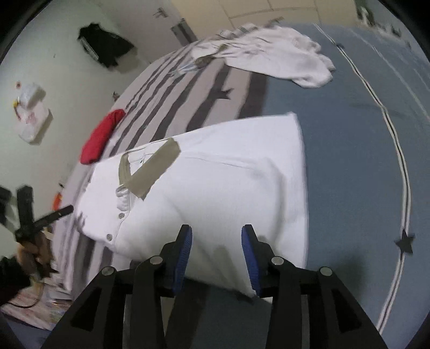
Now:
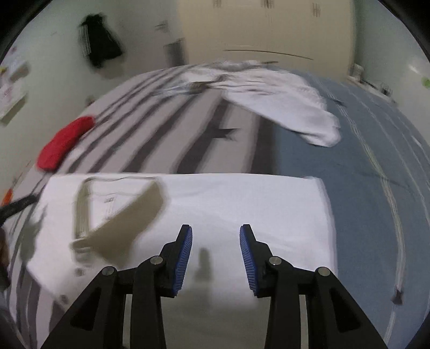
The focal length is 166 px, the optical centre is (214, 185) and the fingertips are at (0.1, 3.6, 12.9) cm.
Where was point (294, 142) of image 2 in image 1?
[285, 88]
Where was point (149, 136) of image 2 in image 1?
[167, 111]
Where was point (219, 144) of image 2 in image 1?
[218, 103]
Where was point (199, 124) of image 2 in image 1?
[204, 92]
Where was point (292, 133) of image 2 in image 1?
[284, 81]
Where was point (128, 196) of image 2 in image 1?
[152, 154]
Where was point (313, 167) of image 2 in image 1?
[301, 108]
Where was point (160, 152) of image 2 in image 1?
[175, 121]
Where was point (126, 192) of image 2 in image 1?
[152, 152]
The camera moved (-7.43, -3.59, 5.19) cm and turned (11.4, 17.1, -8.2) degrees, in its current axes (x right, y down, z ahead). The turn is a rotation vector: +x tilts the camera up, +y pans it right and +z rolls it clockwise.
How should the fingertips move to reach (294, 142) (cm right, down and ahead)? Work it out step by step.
Same point in image 1: (285, 88)
Lens distortion: too large to triangulate
Estimated depth: about 25.9 cm
Right of the camera: about 14.0 cm
Down from the camera: about -7.6 cm
Offset = (right, down, depth) - fingertips = (14.0, -7.6, 25.9) - (0.1, 3.6, 12.9) = (13.9, -11.2, 13.0) cm
Between the fingers? no
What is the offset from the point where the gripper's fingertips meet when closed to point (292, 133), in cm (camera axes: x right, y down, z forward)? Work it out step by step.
Same point in image 1: (284, 81)
Lens distortion: too large to triangulate
Estimated depth: about 27.5 cm
Right of the camera: about 14.5 cm
Down from the camera: about -9.7 cm
Offset = (right, down, depth) - fingertips = (14.5, -9.7, 27.5) - (0.1, 3.6, 12.9) = (14.4, -13.3, 14.6) cm
Between the fingers? no
